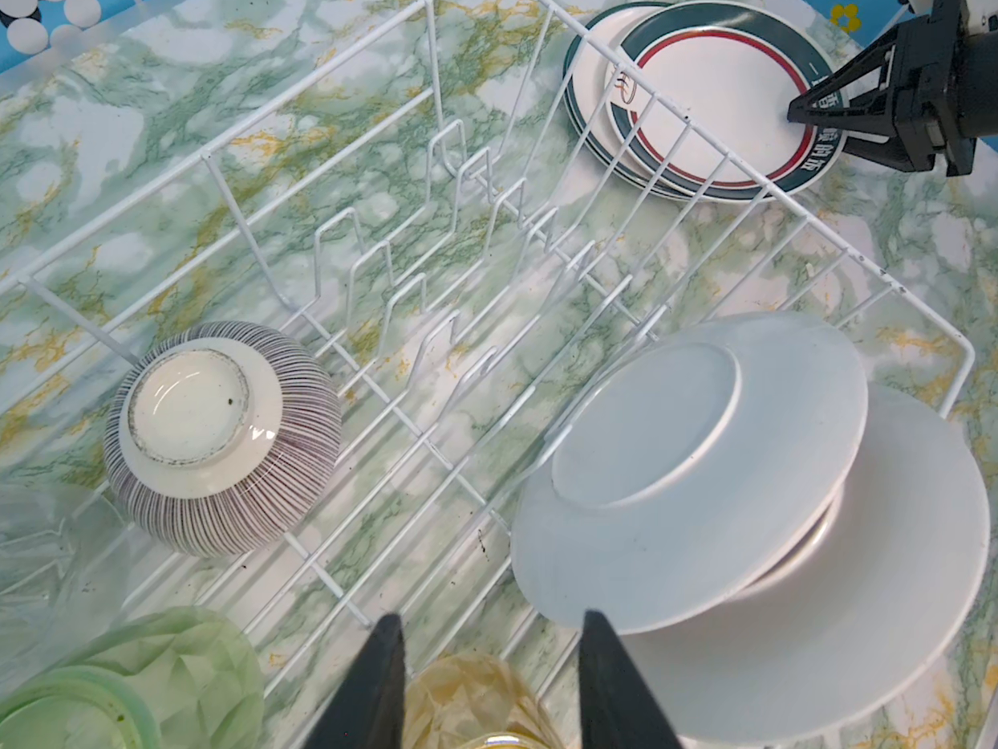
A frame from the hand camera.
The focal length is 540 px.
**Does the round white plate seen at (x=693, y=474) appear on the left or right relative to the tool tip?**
From what I can see, right.

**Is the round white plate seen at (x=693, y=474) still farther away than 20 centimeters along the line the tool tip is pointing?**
no

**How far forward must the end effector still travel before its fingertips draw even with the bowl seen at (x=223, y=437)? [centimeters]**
Roughly 13.0 centimeters ahead of the tips.

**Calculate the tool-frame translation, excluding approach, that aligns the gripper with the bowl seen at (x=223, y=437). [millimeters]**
The in-plane displacement from the gripper axis to the bowl seen at (x=223, y=437) amounts to 114 millimeters to the left and 56 millimeters down.

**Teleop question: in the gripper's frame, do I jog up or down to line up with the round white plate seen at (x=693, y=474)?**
In the gripper frame, the vertical direction toward the round white plate seen at (x=693, y=474) is down.

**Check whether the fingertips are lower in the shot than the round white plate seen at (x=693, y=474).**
Yes.

